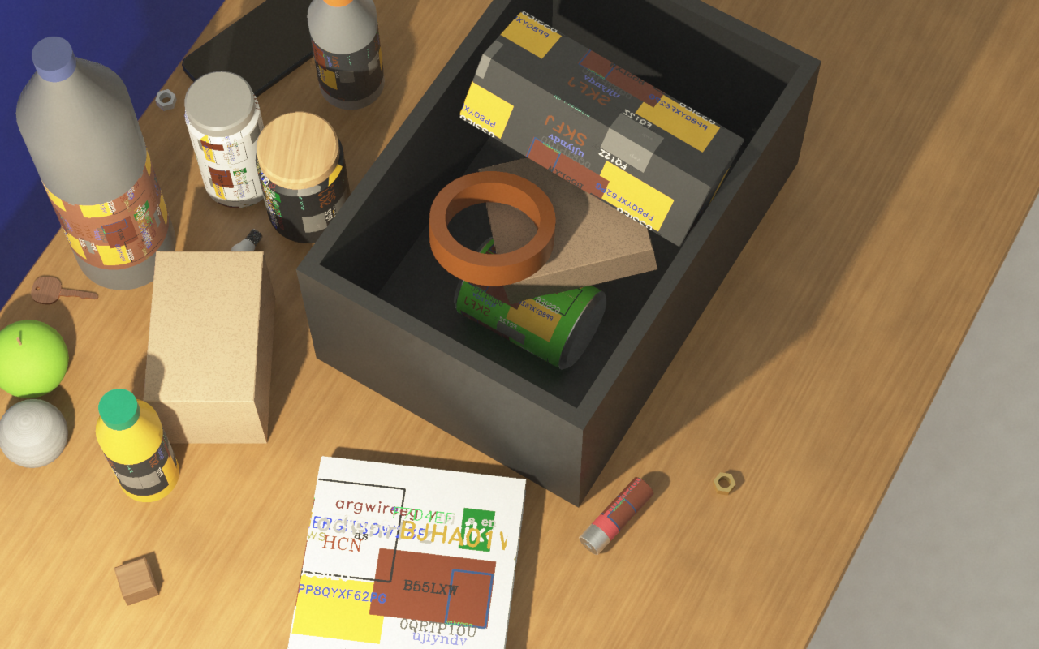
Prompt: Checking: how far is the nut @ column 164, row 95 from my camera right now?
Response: 1.90 meters.

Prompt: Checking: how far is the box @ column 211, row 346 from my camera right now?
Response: 1.70 meters.

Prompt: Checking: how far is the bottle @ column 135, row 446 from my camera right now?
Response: 1.65 meters.

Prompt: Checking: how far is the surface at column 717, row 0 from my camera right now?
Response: 1.95 meters.

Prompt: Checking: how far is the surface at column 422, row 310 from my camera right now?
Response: 1.81 meters.

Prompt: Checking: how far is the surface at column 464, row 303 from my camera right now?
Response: 1.76 meters.

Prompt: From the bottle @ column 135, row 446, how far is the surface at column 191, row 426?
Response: They're about 0.09 meters apart.

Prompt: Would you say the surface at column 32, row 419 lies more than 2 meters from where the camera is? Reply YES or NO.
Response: NO

